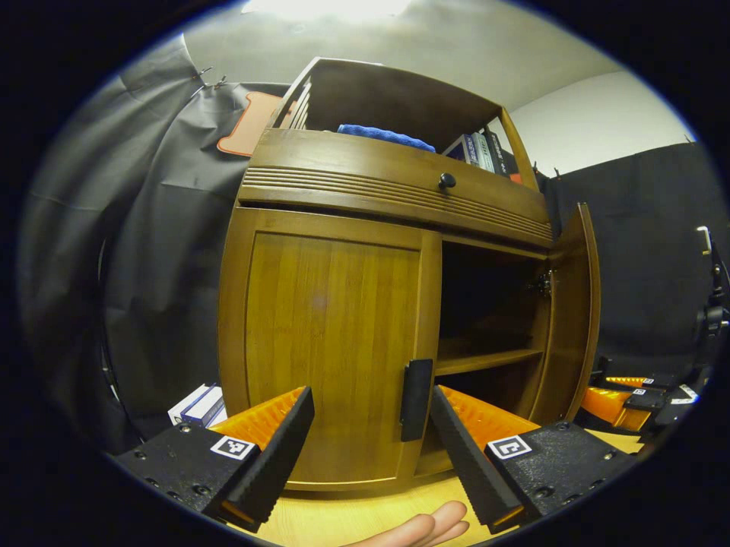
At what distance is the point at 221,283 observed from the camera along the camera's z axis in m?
0.231

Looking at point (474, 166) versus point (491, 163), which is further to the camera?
point (491, 163)

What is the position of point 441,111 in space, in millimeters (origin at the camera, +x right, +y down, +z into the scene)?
(222, -552, 547)

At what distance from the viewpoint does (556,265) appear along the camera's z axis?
36.3 cm

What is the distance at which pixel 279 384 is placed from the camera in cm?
23.3

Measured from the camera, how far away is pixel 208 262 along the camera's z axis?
53.7 centimetres

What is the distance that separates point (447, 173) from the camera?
310mm

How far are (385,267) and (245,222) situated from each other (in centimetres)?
17.4

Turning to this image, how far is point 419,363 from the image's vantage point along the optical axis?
0.824 feet

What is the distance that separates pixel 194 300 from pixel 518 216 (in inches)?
29.53

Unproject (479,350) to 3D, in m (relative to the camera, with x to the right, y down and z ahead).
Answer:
(0.232, 0.178, 0.433)

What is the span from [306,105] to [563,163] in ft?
4.377

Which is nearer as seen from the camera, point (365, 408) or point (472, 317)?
point (365, 408)

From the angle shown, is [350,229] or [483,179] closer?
[350,229]

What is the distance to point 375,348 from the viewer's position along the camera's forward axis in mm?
268

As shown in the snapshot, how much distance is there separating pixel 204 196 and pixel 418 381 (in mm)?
672

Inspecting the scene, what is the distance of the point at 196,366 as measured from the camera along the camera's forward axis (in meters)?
0.495
